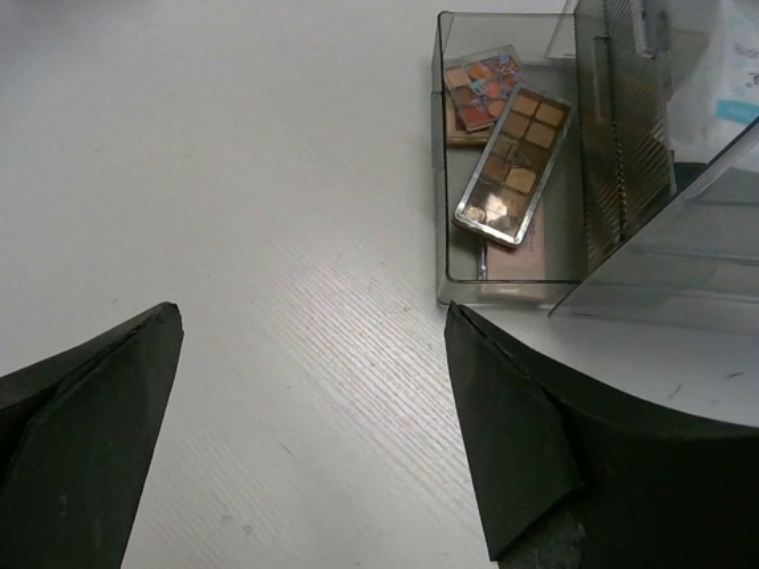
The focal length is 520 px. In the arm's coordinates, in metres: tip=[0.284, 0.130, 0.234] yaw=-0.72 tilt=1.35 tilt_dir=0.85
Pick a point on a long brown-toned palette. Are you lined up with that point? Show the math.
Long brown-toned palette: at (503, 191)
Where the gripper would land if it went straight down: (335, 431)
Error right in the picture: about 0.122 m
Error up in the picture: about 0.161 m
Picture right, in the arm's axes = (cos(yaw), sin(yaw)) = (cos(-0.72), sin(-0.72)) = (0.752, -0.659)
Picture up, in the arm's axes = (-sin(yaw), cos(yaw)) = (0.659, 0.752)
Move = error right * picture right + error up * picture up = 0.122 * (0.752, -0.659) + 0.161 * (0.659, 0.752) = (0.198, 0.041) m
New position = tip + move = (0.284, 0.130) + (0.198, 0.041) = (0.482, 0.171) m
Length of the move = sqrt(0.198^2 + 0.041^2) = 0.202 m
Lined up (within 0.02 m)? 0.202 >= 0.02, so no
